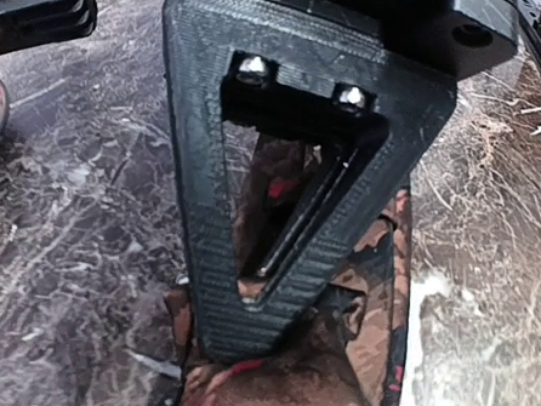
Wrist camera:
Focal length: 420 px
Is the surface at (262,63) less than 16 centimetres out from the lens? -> yes
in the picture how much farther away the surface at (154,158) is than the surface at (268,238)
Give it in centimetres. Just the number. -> 7.8
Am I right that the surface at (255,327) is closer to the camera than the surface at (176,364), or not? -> yes
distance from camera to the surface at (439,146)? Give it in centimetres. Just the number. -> 19.4
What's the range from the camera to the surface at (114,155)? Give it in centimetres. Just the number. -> 18.1
